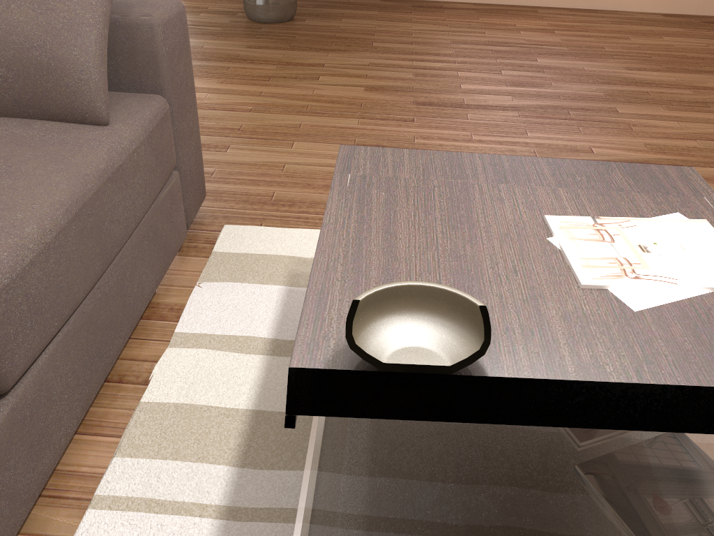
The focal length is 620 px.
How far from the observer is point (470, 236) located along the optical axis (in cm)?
118

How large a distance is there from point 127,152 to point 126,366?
1.84ft

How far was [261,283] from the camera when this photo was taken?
1970mm

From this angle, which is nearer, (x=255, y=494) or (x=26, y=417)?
(x=26, y=417)

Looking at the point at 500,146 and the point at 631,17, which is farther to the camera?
the point at 631,17

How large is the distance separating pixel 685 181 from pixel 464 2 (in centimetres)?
495

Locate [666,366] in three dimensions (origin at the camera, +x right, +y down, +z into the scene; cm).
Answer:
(45, 14, 90)

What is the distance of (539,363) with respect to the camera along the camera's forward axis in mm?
892

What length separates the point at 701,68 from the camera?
4242 millimetres

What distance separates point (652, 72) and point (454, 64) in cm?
133

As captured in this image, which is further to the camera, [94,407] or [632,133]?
[632,133]

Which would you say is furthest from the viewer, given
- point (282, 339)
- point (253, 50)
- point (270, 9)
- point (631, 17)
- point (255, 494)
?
point (631, 17)

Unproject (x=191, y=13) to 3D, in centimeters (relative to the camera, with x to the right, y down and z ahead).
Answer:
(-134, -206, 502)

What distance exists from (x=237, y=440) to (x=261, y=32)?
151 inches

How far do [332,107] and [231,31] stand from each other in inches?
68.8

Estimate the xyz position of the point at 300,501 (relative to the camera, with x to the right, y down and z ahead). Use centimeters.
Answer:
(-9, 39, 102)

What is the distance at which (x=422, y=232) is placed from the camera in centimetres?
119

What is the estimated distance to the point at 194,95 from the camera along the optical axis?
6.77ft

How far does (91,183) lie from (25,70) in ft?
1.23

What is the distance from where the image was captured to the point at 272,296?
192 centimetres

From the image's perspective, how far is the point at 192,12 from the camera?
5.05 metres

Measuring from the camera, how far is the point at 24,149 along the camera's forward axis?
1.41 meters

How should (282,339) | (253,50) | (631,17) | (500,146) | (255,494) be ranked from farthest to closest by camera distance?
(631,17) > (253,50) > (500,146) > (282,339) > (255,494)
